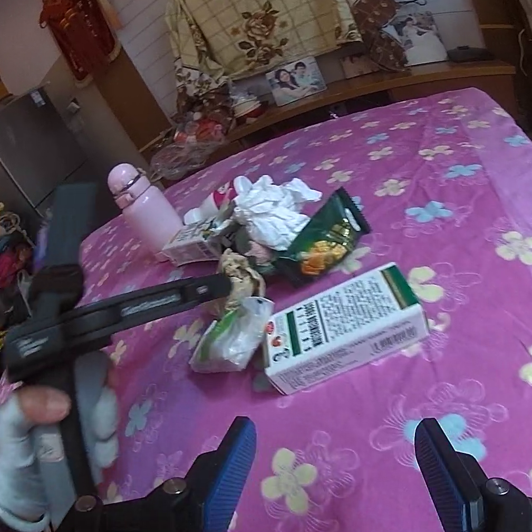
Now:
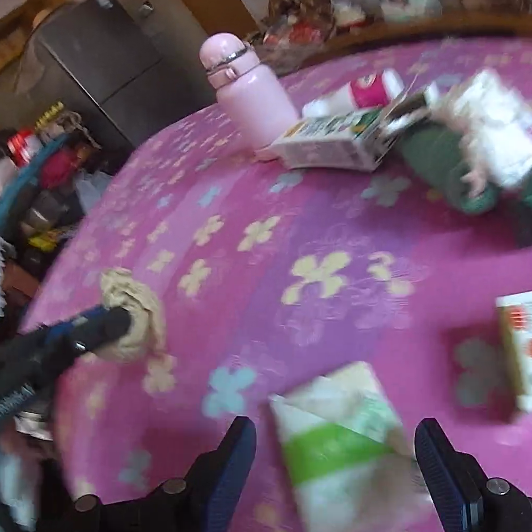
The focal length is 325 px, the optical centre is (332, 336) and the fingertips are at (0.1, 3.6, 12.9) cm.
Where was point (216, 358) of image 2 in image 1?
[131, 399]
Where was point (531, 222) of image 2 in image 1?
[295, 268]
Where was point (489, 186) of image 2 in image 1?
[272, 254]
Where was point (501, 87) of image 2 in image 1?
[266, 187]
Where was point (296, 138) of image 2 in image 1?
[174, 244]
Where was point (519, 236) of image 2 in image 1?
[292, 279]
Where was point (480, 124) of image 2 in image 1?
[251, 217]
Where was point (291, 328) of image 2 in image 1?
[171, 371]
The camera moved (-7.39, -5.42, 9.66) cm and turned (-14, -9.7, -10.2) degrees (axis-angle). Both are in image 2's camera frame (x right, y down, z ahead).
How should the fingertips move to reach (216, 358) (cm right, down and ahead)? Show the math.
In image 1: (131, 399)
Lens distortion: too large to triangulate
Depth by eye ≈ 20.9 cm
Right of the camera ≈ -7.8 cm
Down from the camera ≈ 1.5 cm
From the fingertips = (right, down, depth) - fingertips = (-7.8, 1.5, 20.9) - (0.1, 3.6, 12.9) = (-7.9, -2.1, 8.0) cm
Between the fingers? no
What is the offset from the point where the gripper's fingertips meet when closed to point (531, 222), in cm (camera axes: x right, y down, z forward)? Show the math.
In image 1: (295, 268)
Lens distortion: too large to triangulate
Depth by eye ≈ 13.2 cm
Right of the camera ≈ 9.9 cm
Down from the camera ≈ -5.7 cm
From the fingertips = (right, down, depth) - fingertips = (9.9, -5.7, 13.2) - (0.1, 3.6, 12.9) = (9.8, -9.3, 0.3) cm
Between the fingers? no
